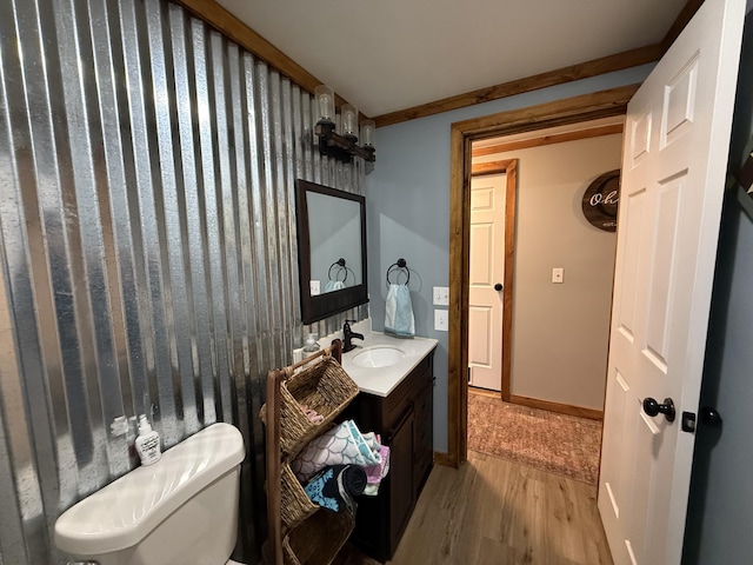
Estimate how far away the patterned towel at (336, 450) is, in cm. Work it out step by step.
Opposite edges: (292, 462), (377, 442)
Real size ≈ 32.1 cm
Apparent size = √((377 − 292)² + (462 − 442)²) = 87 px
Focal length ≈ 300 px
Distance from the camera = focal length × real size / apparent size = 300 × 32.1 / 87 = 110.7 cm
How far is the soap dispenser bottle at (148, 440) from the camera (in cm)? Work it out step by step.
Opposite edges: (139, 415), (155, 462)
Real size ≈ 14.4 cm
Apparent size = √((155 − 139)² + (462 − 415)²) = 50 px
Distance from the camera = focal length × real size / apparent size = 300 × 14.4 / 50 = 86.4 cm
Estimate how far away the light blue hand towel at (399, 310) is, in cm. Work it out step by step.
Opposite edges: (399, 284), (399, 336)
Real size ≈ 33.1 cm
Apparent size = 336 − 284 = 52 px
Distance from the camera = focal length × real size / apparent size = 300 × 33.1 / 52 = 191.0 cm
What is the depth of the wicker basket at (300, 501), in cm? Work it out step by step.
Opposite edges: (281, 465), (315, 513)
Real size ≈ 19.7 cm
Apparent size = √((315 − 281)² + (513 − 465)²) = 59 px
Distance from the camera = focal length × real size / apparent size = 300 × 19.7 / 59 = 100.2 cm
